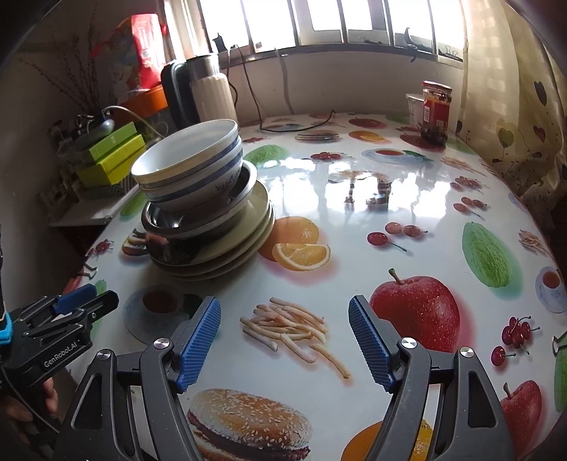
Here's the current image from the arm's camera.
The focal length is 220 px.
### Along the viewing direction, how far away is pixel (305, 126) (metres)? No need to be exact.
Estimated at 0.48 metres.

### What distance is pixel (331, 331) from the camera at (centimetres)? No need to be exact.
15 centimetres from the camera.

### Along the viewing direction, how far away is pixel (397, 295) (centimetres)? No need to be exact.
Approximately 16 centimetres.

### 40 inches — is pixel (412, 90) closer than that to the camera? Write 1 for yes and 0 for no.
1

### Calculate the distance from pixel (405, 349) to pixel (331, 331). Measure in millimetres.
About 88 millimetres, straight-line.

